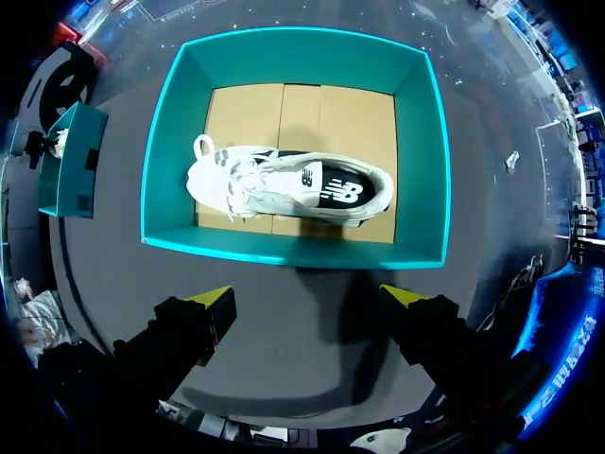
* **distant one of the surface at (190, 189), the white shoe seen at (294, 184):** the surface at (190, 189)
* **the surface at (305, 266) observed depth:** 18.8 centimetres
* **the surface at (259, 292) camera depth:** 32.8 centimetres
* **dist the white shoe seen at (294, 184) to the surface at (190, 189):** 16.6 centimetres
